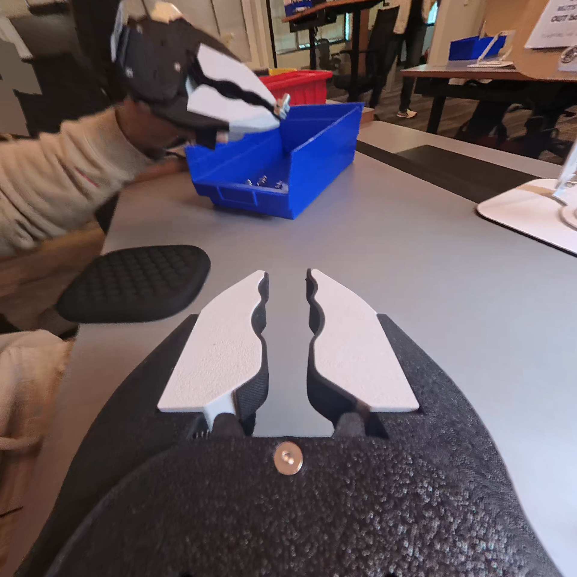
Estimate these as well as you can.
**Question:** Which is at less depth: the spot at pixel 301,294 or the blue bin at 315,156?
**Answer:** Closer: the spot at pixel 301,294

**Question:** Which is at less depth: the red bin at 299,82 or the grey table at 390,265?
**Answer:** Closer: the grey table

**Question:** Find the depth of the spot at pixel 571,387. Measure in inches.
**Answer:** Roughly 6.9 in.

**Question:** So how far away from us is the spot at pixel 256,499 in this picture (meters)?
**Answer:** Somewhere near 0.044 m.

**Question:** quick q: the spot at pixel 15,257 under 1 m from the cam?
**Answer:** Nope

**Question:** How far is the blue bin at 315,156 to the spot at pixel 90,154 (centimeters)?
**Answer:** It's about 29.1 cm.

